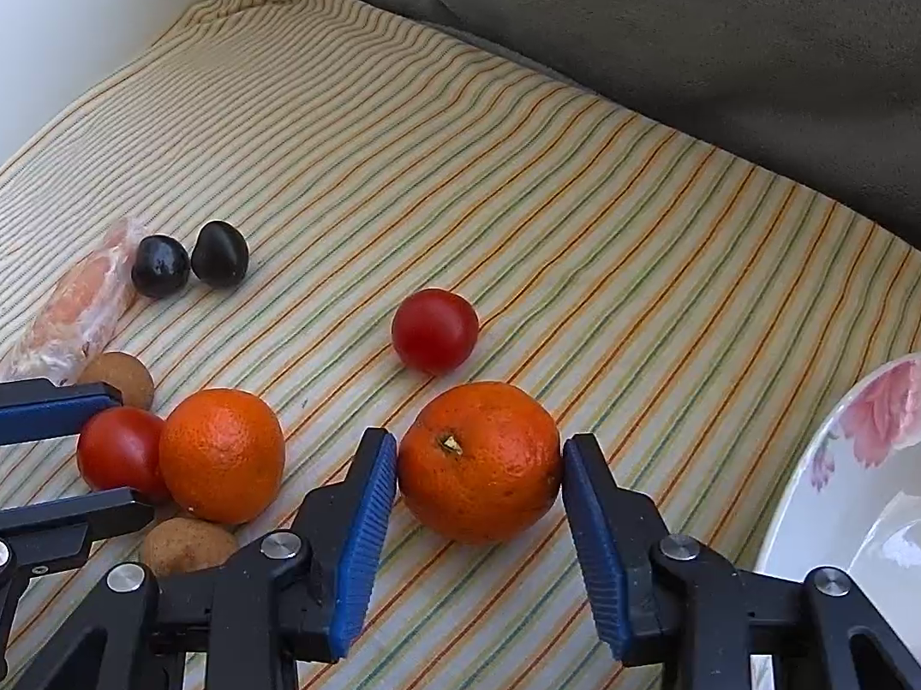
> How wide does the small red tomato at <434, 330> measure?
I'd estimate 2.5 centimeters.
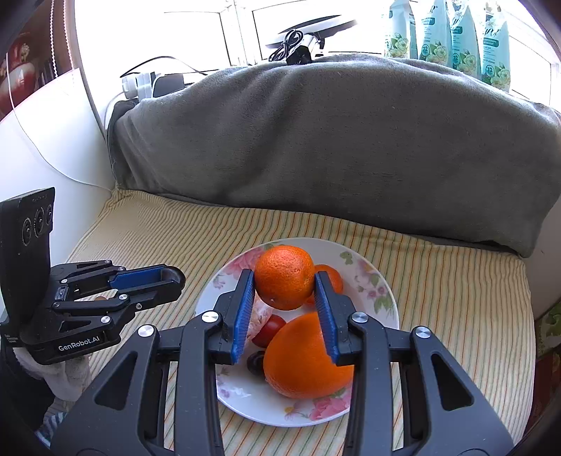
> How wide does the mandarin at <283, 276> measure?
I'd estimate 3.3 centimeters.
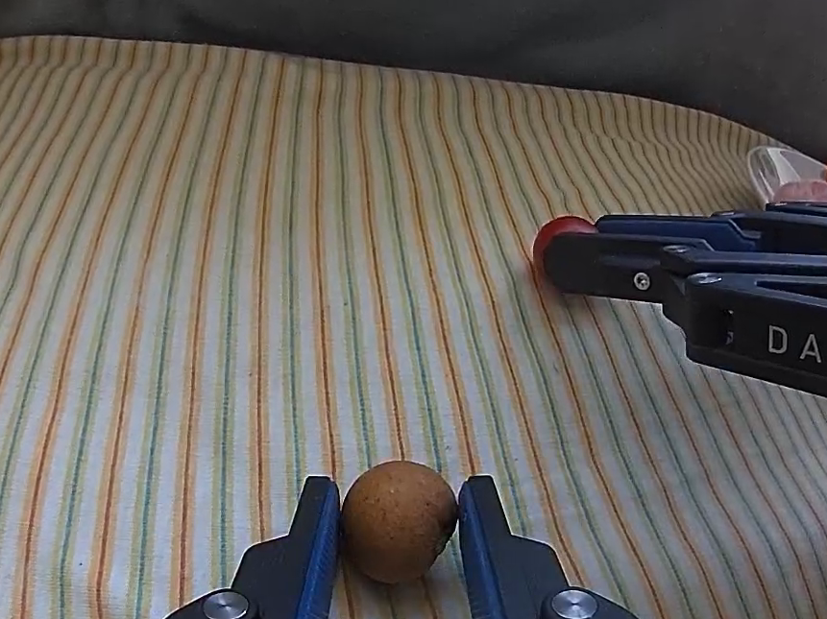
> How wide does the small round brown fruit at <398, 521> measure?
I'd estimate 2.3 centimeters.
